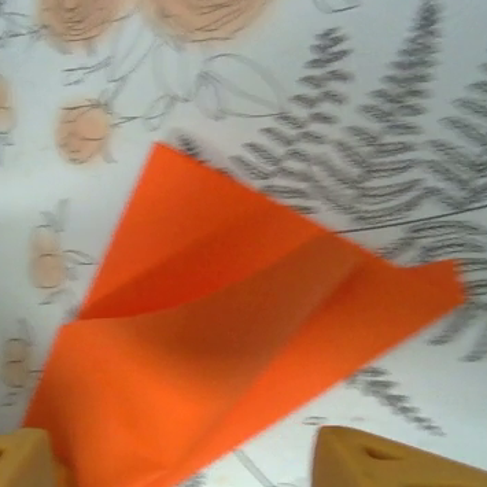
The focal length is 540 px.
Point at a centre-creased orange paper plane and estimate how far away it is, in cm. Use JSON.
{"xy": [228, 307], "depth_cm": 14.0}
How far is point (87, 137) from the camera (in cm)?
16.1
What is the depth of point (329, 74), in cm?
13.2
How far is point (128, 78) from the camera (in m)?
0.154
